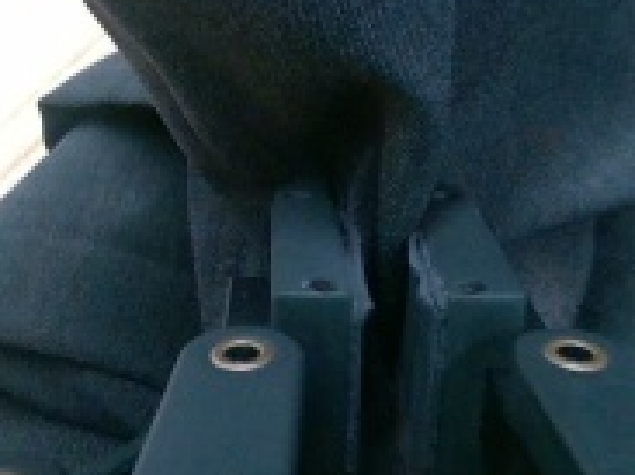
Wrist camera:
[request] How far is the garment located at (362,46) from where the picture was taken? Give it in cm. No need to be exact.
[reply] 9 centimeters
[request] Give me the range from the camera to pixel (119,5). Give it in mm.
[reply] 93 millimeters
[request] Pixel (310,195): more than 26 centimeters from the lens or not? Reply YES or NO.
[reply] NO
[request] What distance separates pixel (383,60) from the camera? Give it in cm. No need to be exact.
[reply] 9 centimeters
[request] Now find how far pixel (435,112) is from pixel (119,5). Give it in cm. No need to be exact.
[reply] 4 centimeters
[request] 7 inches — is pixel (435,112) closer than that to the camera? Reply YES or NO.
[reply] YES
